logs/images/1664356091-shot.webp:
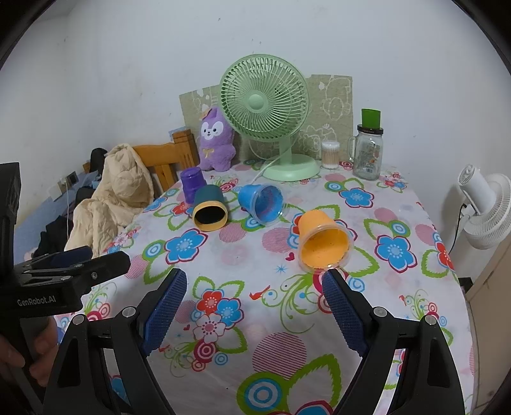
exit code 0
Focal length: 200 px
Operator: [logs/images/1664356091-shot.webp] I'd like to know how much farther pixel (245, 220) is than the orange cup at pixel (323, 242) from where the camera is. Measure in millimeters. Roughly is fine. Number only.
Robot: 86
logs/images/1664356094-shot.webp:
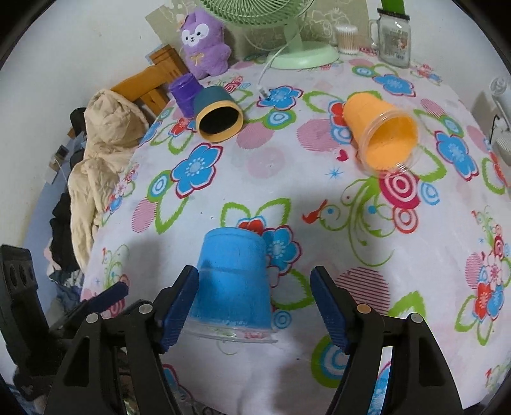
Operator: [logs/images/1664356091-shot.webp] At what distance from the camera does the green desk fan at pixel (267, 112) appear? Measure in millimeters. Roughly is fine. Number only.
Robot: 372
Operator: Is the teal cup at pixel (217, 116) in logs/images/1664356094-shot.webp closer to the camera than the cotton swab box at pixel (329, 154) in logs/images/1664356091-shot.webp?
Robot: Yes
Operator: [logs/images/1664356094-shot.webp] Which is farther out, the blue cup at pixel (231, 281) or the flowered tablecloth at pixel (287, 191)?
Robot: flowered tablecloth
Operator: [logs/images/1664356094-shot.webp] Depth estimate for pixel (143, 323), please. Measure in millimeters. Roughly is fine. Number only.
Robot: 62
